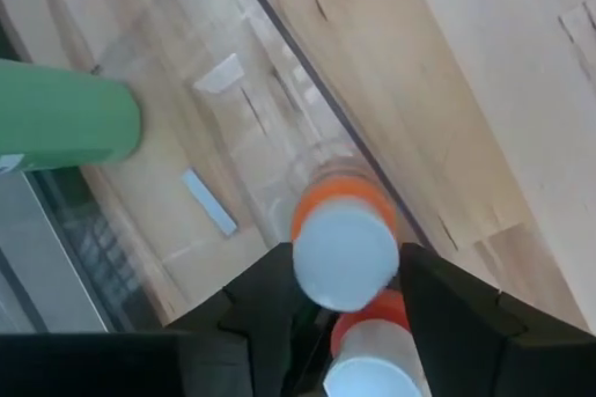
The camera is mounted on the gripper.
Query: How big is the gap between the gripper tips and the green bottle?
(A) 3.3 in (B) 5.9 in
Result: B
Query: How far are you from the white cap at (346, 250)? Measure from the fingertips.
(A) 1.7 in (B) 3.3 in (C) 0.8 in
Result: C
